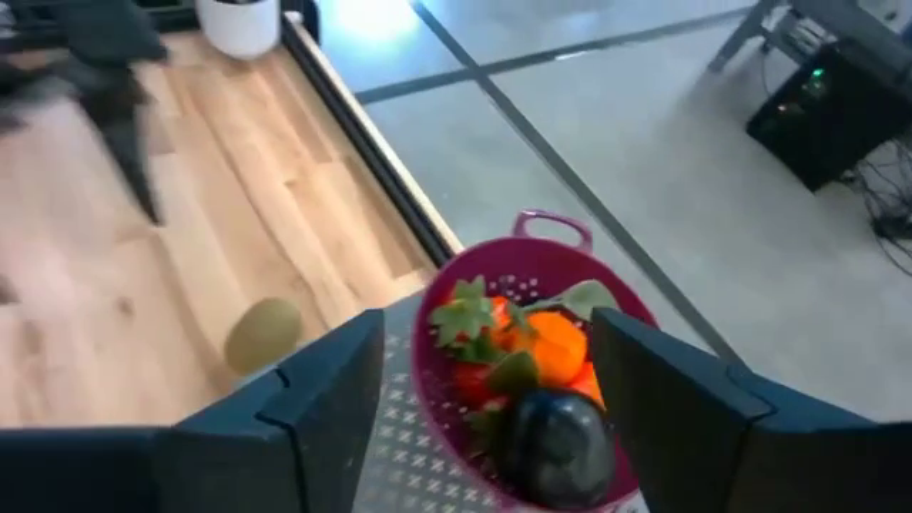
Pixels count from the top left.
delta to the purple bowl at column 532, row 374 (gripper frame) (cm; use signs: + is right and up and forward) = 3.1, -8.9, 11.1
